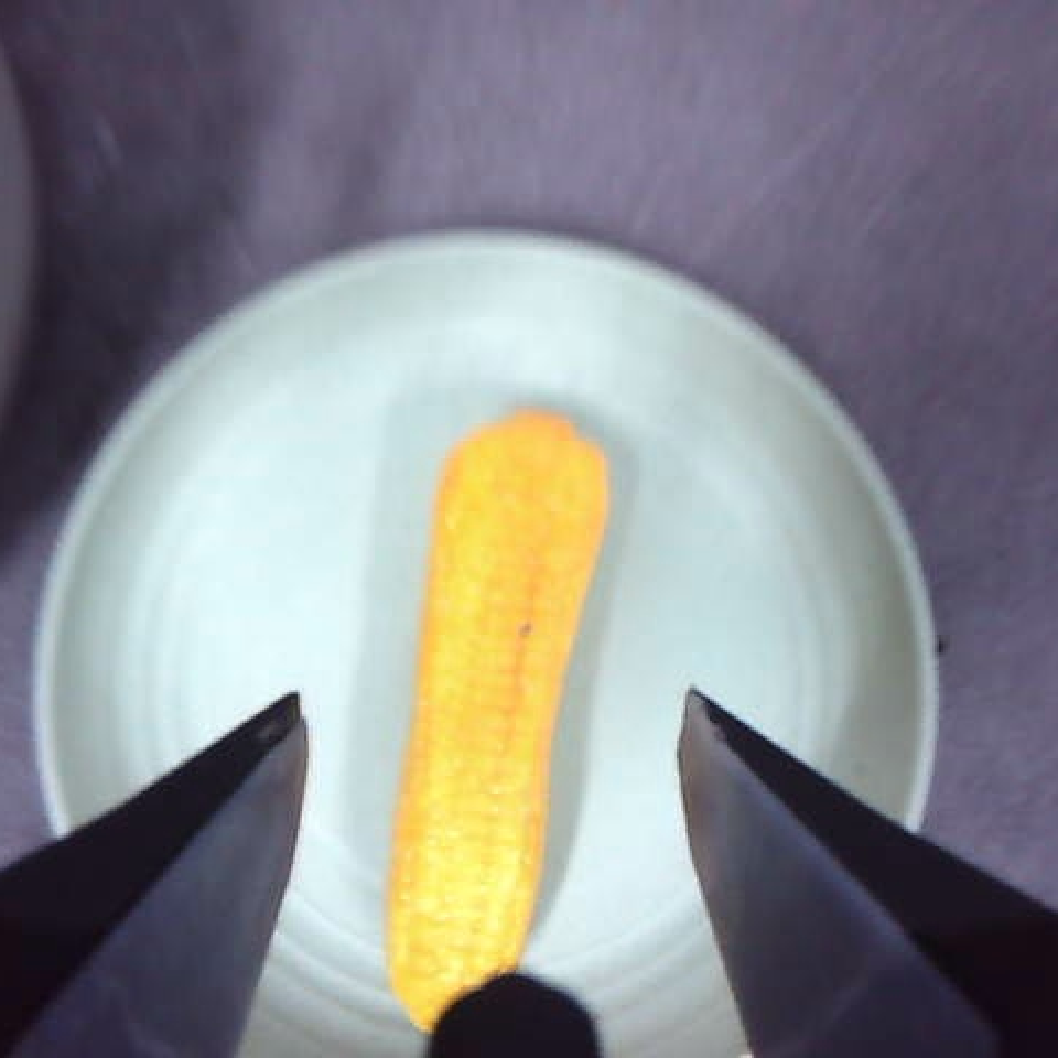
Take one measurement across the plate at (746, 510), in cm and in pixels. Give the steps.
Actual span ≈ 20.2 cm
Opposite edges: (36, 644), (933, 644)
Span in pixels = 933 - 36 = 897 px
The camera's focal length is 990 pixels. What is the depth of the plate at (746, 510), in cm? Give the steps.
Distance from the camera = focal length · actual span / span in pixels = 990 · 20.2 / 897 = 22.3 cm
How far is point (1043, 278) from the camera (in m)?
0.262
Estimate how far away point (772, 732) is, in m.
0.243
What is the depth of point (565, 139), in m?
0.267
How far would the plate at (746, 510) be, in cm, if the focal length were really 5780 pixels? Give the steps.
Distance from the camera = focal length · actual span / span in pixels = 5780 · 20.2 / 897 = 130.2 cm
